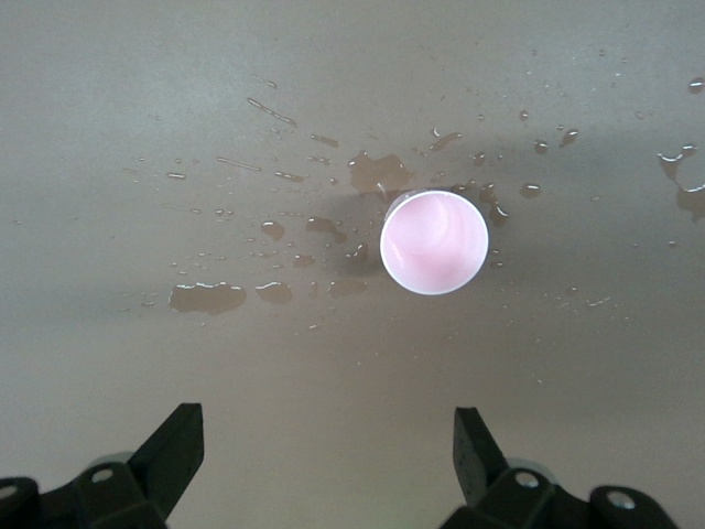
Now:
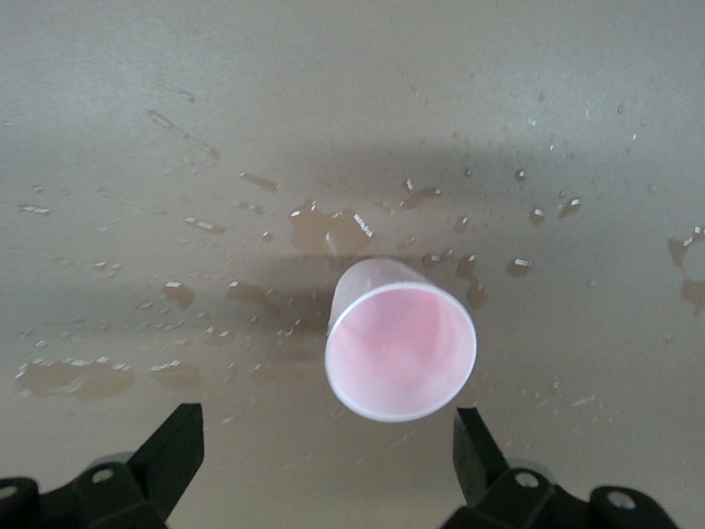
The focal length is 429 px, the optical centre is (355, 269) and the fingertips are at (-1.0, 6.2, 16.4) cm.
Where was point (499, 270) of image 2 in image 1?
[514, 194]
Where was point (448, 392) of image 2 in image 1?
[472, 273]
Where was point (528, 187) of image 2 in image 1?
[531, 124]
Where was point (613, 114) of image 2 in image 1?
[596, 57]
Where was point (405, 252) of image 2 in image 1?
[437, 184]
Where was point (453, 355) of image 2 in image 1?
[474, 247]
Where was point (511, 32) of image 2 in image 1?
[505, 5]
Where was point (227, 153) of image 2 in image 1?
[301, 122]
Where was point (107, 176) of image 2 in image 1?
[222, 147]
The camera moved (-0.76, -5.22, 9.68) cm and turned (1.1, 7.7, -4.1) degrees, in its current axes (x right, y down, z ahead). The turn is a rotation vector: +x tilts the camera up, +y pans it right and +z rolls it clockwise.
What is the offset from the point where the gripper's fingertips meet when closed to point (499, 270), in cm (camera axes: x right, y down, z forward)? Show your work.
Same point in image 1: (514, 194)
Lens distortion: small
With the camera's turn undone = (514, 194) rotated by (-1.1, -7.7, 4.1) degrees = (455, 214)
Disparity in y = 214 − 270 = -56 px
Pixels from centre = 214 − 269 = -55 px
Depth = (focal length × move down − pixels from centre × move ahead) ÷ disparity = (429 × (-5.22) − (-55) × 9.68) ÷ (-56) = (-2239.38 − (-532.4)) ÷ (-56) = -1706.98 ÷ (-56) = 30.5 cm
Right of the camera = (x − centre x) × depth ÷ focal length = (499 − 355) × 30.5 ÷ 429 = 10.2 cm
Down from the camera = (y − centre y) × depth ÷ focal length = (270 − 269) × 30.5 ÷ 429 = 0.1 cm
Offset = (right, down, depth) − fingertips = (10.2, 0.1, 30.5) − (-1.0, 6.2, 16.4) = (11.2, -6.1, 14.1) cm
Would closing now pinch that exact spot? no
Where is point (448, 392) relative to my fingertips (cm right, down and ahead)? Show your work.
Same point in image 1: (472, 273)
Lens distortion: small
With the camera's turn undone = (472, 273) rotated by (-1.1, -7.7, 4.1) degrees = (411, 287)
Disparity in y = 287 − 392 = -105 px
Pixels from centre = 287 − 269 = 18 px
Depth = (focal length × move down − pixels from centre × move ahead) ÷ disparity = (429 × (-5.22) − 18 × 9.68) ÷ (-105) = (-2239.38 − 174.24) ÷ (-105) = -2413.62 ÷ (-105) = 23.0 cm
Right of the camera = (x − centre x) × depth ÷ focal length = (448 − 355) × 23.0 ÷ 429 = 5.0 cm
Down from the camera = (y − centre y) × depth ÷ focal length = (392 − 269) × 23.0 ÷ 429 = 6.6 cm
Offset = (right, down, depth) − fingertips = (5.0, 6.6, 23.0) − (-1.0, 6.2, 16.4) = (6.0, 0.4, 6.6) cm
Would closing now pinch that exact spot? no
